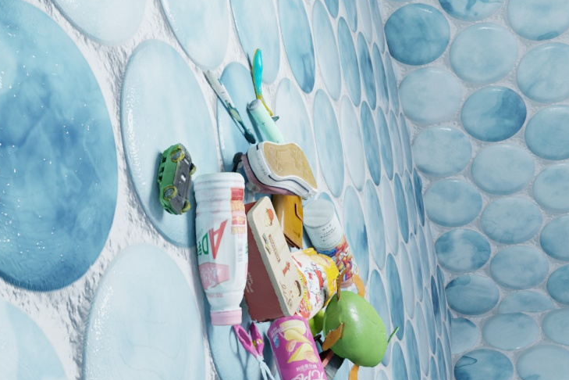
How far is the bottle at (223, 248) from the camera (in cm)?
94.4
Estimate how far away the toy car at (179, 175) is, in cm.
87.0
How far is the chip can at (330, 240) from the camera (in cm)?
147.0
